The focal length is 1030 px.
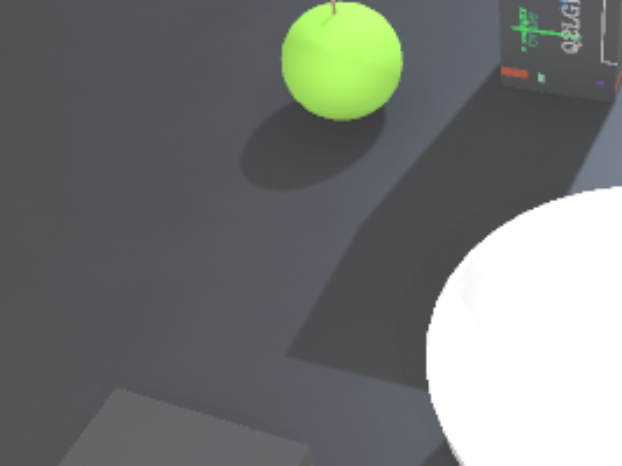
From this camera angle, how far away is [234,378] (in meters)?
0.502

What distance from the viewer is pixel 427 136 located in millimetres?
611

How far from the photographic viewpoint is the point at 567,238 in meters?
0.466

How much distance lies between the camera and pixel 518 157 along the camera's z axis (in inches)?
23.02

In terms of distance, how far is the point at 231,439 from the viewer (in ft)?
1.414

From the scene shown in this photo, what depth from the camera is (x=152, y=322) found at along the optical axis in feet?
1.759
